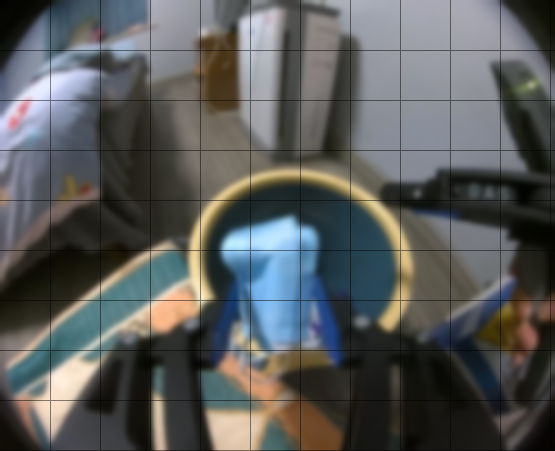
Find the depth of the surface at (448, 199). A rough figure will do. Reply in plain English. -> I'd say 75 millimetres.
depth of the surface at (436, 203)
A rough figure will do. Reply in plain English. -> Depth: 99 millimetres.
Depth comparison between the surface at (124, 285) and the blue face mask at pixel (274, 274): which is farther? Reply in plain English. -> Looks like the surface at (124, 285).
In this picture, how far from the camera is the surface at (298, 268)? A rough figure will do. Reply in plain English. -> I'd say 108 millimetres.
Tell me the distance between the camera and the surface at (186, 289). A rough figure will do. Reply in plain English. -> Close to 215 millimetres.
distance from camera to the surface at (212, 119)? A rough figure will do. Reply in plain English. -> It's roughly 1045 millimetres from the lens.
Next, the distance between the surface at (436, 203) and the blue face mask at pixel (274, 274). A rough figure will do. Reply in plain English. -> Around 102 millimetres, point to point.
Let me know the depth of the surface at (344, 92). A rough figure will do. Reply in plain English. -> 645 millimetres or so.
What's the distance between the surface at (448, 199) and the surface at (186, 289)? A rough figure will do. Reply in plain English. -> Best guess: 242 millimetres.
